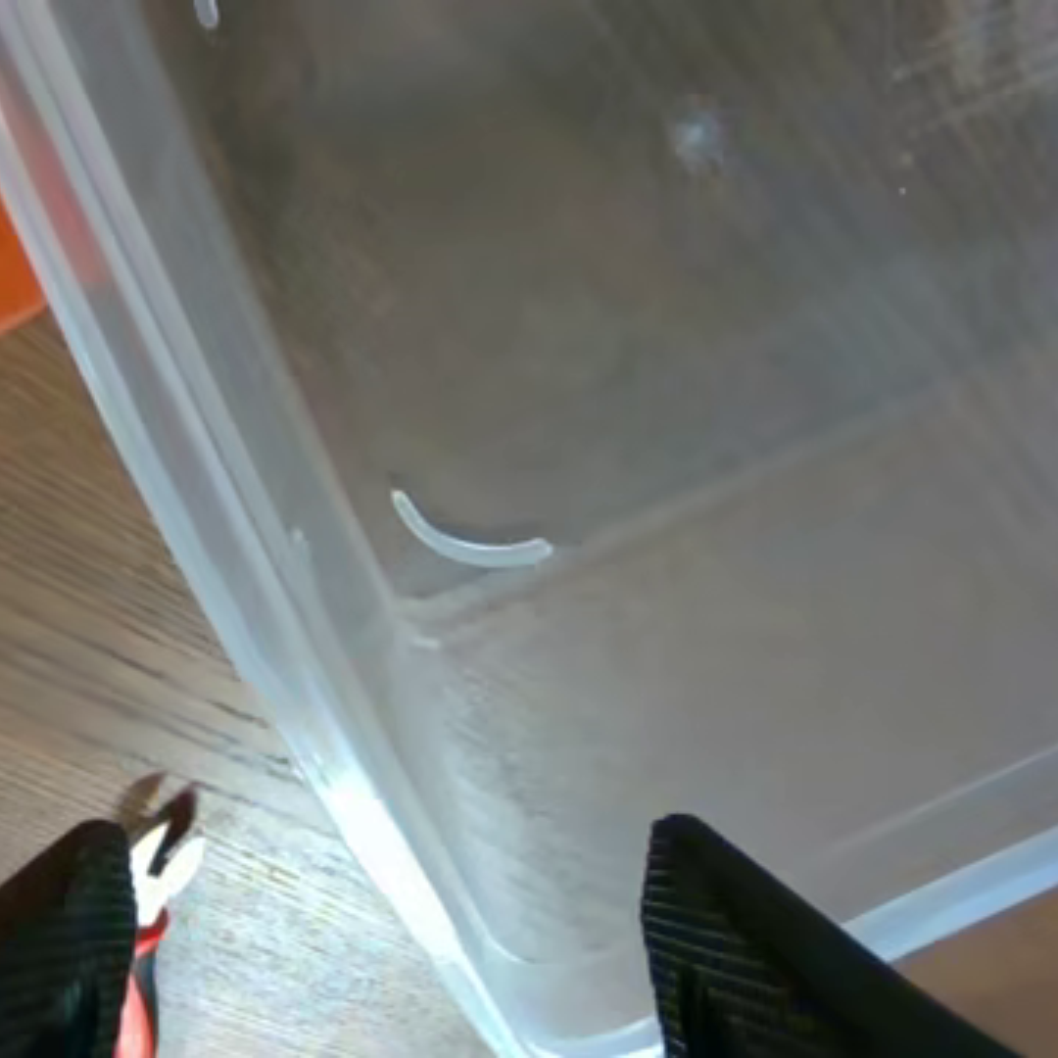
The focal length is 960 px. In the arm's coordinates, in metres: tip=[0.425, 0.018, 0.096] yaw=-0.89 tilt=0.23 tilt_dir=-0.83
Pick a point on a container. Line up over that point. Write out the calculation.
Container: pixel (703, 354)
Going straight down, the gripper lands at: (267, 474)
Gap right in the picture: about 0.092 m
Gap up in the picture: about 0.020 m
Picture right, in the arm's axes = (cos(yaw), sin(yaw)) = (cos(-0.89), sin(-0.89)) = (0.629, -0.777)
Picture up, in the arm's axes = (-sin(yaw), cos(yaw)) = (0.777, 0.629)
Move = gap right * picture right + gap up * picture up = 0.092 * (0.629, -0.777) + 0.020 * (0.777, 0.629) = (0.073, -0.059) m
Goal = tip + move = (0.425, 0.018) + (0.073, -0.059) = (0.498, -0.041) m
Distance to move = sqrt(0.073^2 + (-0.059)^2) = 0.094 m
Already lined up (within 0.02 m)? 0.094 >= 0.02, so no
